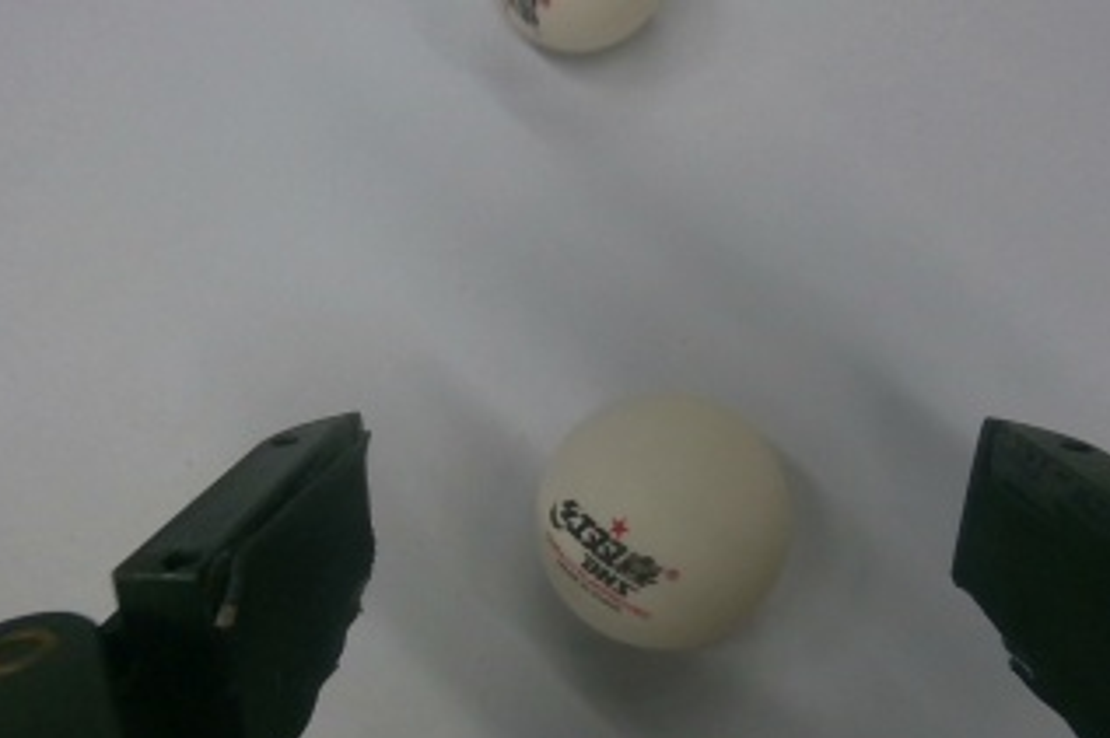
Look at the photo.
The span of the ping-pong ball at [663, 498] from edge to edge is 3.7 centimeters.
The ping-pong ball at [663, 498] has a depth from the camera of 10.6 centimeters.
